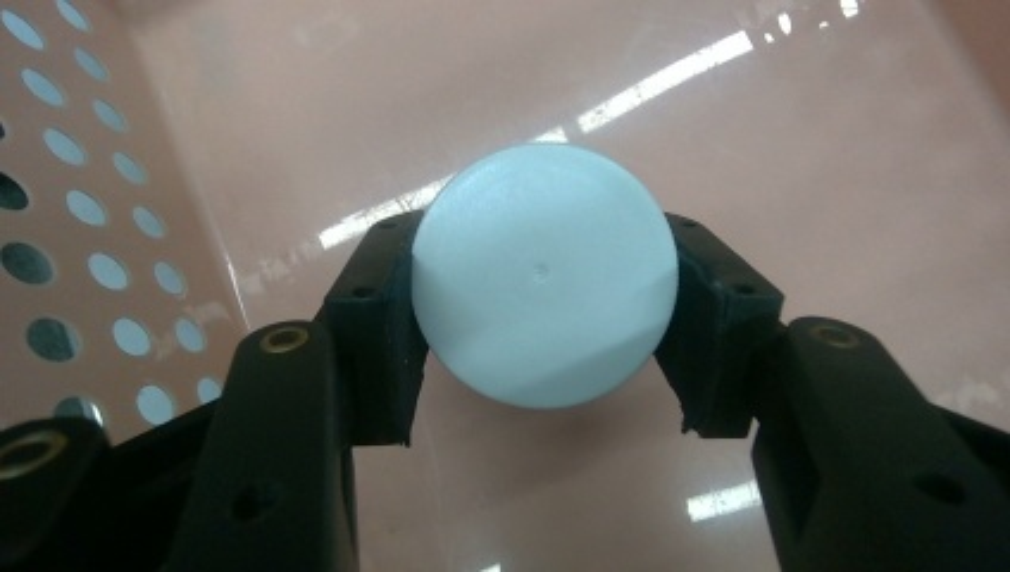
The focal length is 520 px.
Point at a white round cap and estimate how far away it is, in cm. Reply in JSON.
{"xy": [544, 280], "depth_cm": 7.1}
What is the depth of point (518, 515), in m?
0.127
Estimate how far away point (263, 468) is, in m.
0.048
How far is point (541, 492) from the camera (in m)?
0.126
